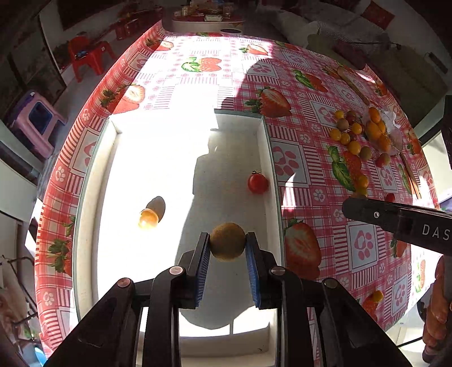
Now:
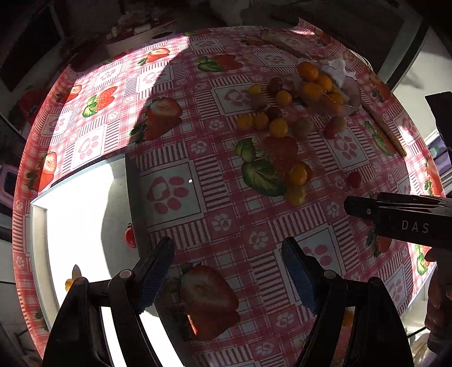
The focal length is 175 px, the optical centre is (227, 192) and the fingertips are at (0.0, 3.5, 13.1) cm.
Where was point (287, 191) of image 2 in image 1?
[355, 189]
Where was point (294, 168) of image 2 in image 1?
[362, 177]
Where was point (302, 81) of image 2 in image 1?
[371, 121]
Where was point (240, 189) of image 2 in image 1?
[331, 178]
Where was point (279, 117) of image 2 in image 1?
[355, 140]
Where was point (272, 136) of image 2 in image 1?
[349, 151]
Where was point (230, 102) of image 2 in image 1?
[322, 115]
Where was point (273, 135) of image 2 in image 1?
[350, 151]
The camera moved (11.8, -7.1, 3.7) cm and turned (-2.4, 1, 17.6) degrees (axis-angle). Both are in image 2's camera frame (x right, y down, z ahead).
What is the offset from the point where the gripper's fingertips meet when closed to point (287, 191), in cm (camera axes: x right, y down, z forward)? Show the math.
In image 1: (355, 189)
Lens distortion: too large to triangulate
Depth by eye ≈ 17.6 cm
Right of the camera ≈ 6.2 cm
Down from the camera ≈ -0.2 cm
Offset = (right, down, depth) − fingertips = (6.2, -0.2, 17.6) − (0.0, 3.5, 13.1) = (6.2, -3.7, 4.5) cm
Would closing now pinch that exact spot? no
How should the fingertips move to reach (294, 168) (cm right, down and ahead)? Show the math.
In image 1: (362, 177)
Lens distortion: too large to triangulate
Depth by eye ≈ 17.7 cm
Right of the camera ≈ 7.2 cm
Down from the camera ≈ -2.6 cm
Offset = (right, down, depth) − fingertips = (7.2, -2.6, 17.7) − (0.0, 3.5, 13.1) = (7.2, -6.1, 4.6) cm
Would closing now pinch that exact spot? no
